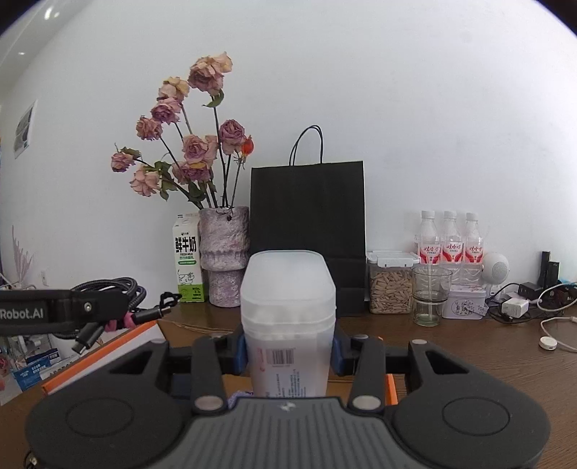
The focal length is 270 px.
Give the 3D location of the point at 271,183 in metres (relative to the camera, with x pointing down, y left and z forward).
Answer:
(-0.170, 0.039, 0.577)

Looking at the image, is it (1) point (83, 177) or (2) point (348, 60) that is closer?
(2) point (348, 60)

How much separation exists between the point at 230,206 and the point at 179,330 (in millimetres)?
323

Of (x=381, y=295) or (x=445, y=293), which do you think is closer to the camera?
(x=445, y=293)

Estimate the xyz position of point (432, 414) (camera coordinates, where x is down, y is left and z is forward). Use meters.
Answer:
(0.035, -0.032, 0.047)

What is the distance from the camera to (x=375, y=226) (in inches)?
24.83

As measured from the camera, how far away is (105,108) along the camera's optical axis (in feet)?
2.54

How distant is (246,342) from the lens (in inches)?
4.14

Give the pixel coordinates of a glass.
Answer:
(431, 296)

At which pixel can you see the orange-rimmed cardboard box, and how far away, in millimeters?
(108, 348), 272 millimeters

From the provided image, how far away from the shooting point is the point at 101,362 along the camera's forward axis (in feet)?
0.83

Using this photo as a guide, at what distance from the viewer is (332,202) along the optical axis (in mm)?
542

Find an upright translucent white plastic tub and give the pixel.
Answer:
[289, 318]

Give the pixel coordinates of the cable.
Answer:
[140,295]

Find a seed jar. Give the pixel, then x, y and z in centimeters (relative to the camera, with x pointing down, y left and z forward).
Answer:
(391,285), at (5.3, -21.8, 54.1)

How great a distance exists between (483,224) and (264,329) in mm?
698

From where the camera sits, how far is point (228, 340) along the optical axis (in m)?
0.10

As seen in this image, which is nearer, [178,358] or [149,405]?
[149,405]

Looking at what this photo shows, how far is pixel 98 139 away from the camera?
31.50 inches

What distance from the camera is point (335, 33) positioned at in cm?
55.1

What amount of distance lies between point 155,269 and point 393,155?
78.8cm

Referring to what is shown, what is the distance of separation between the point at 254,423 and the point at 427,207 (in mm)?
664
